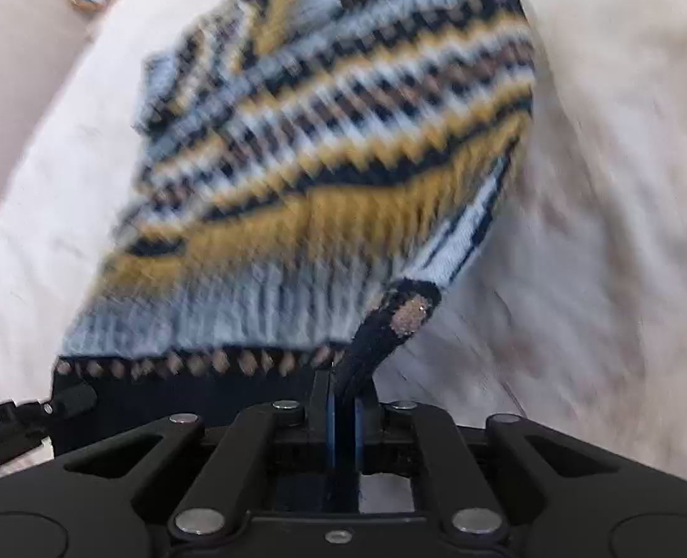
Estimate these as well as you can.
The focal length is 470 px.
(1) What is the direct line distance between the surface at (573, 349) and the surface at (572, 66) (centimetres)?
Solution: Somewhere around 15.2 centimeters.
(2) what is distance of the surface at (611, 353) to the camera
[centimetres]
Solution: Roughly 17.2 centimeters from the viewpoint.
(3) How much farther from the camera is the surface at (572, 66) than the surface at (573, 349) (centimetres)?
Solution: by 3.2 centimeters
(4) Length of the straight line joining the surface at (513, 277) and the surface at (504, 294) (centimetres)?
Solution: 0.9 centimeters
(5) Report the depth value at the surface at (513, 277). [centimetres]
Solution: Depth: 20.5 centimeters.
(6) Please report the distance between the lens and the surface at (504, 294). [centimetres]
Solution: The depth is 20.6 centimeters.
